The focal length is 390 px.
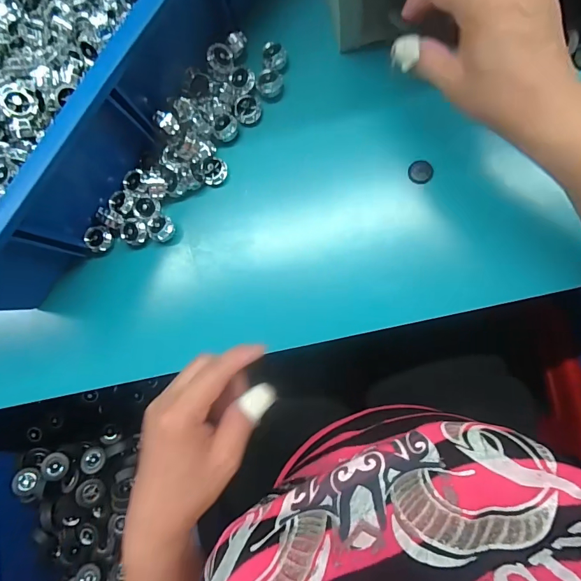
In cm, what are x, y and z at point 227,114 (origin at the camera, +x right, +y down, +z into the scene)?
(-5.9, -16.3, 36.6)

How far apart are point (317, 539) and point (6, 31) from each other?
512mm

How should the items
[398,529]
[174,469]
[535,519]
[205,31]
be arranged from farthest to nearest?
[205,31] → [174,469] → [398,529] → [535,519]

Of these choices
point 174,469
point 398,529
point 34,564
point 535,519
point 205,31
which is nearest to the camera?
point 535,519

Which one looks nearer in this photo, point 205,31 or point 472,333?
point 205,31

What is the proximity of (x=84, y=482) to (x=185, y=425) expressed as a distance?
41.2 centimetres

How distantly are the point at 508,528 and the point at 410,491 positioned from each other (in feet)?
0.184

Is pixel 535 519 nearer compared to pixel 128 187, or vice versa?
pixel 535 519

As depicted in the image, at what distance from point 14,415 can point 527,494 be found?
2.075 feet

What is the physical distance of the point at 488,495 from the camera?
0.691 feet

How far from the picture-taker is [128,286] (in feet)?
1.451

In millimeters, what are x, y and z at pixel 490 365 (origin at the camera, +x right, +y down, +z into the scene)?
(248, 93, 488)

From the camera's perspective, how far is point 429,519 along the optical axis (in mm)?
212

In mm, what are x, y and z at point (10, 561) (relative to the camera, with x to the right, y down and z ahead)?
(-396, 383, 556)

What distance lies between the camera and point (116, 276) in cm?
42.4

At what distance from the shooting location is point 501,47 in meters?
0.236

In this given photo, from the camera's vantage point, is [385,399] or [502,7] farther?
[385,399]

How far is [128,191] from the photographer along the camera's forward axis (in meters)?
0.368

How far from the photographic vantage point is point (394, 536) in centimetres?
21.3

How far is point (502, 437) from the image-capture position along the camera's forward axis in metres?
0.252

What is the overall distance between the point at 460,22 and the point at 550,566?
0.300 metres

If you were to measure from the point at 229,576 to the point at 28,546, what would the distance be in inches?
20.38

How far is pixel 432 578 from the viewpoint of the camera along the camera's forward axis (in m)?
0.186
